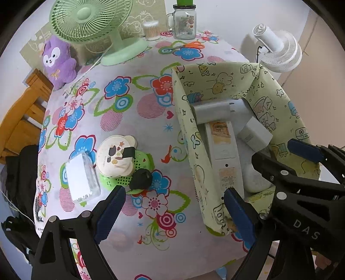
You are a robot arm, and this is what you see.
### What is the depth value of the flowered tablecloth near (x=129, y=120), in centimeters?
24.5

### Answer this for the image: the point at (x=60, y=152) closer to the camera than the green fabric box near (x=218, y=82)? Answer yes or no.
no

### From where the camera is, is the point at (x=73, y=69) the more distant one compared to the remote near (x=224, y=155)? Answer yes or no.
yes

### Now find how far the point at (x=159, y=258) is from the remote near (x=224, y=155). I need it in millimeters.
196

